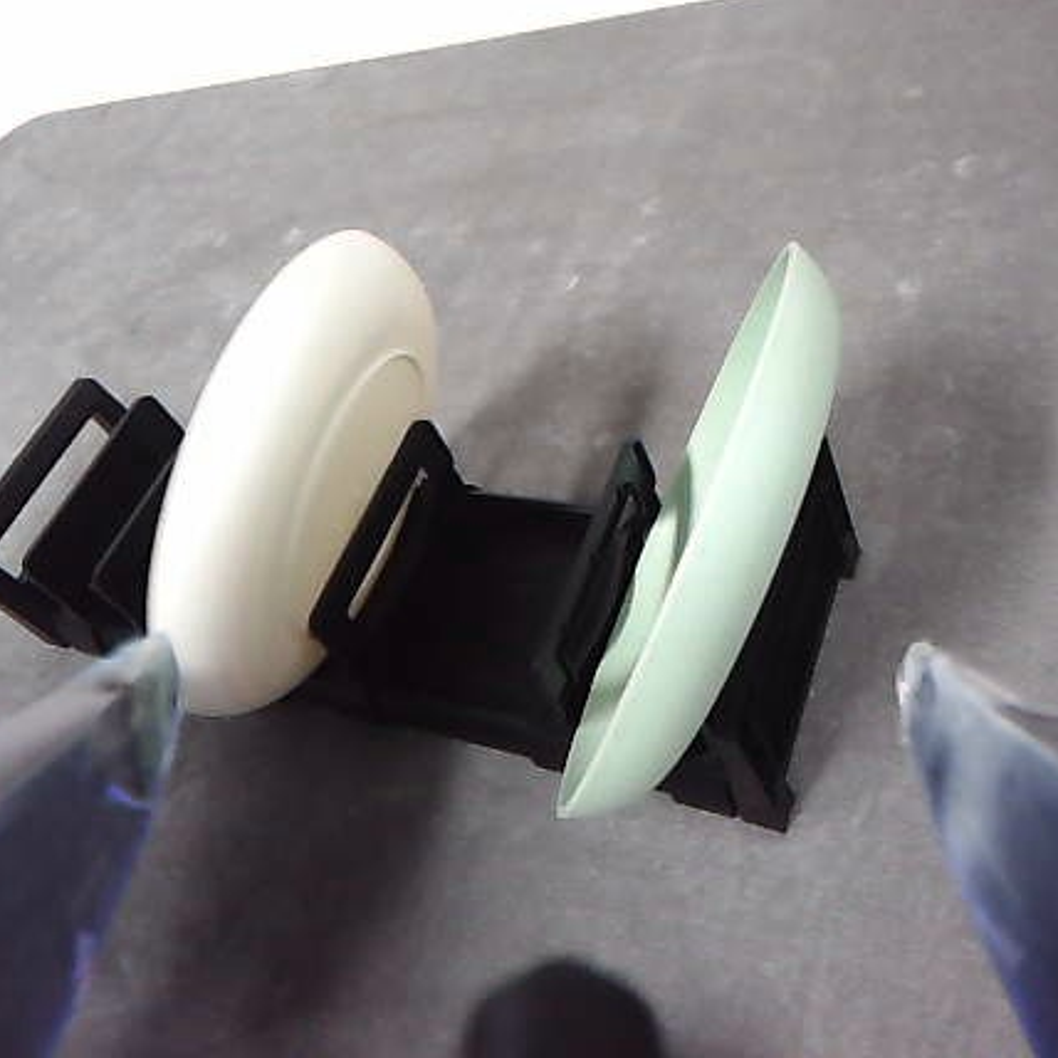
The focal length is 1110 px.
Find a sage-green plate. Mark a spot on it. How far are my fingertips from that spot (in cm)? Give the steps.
Where the fingertips would meet: at (545, 676), depth: about 13.4 cm
Sage-green plate: at (732, 500), depth: about 27.2 cm
Forward = object depth - fingertip depth = 27.2 - 13.4 = 13.8 cm
Right of the fingertips: about 4.6 cm
Down from the fingertips: about -1.6 cm
Total distance = sqrt(forward^2 + right^2 + down^2) = sqrt(13.8^2 + 4.6^2 + (-1.6)^2) = 14.6 cm
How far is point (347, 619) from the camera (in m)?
0.44
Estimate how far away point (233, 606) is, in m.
0.36
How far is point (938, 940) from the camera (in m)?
0.35
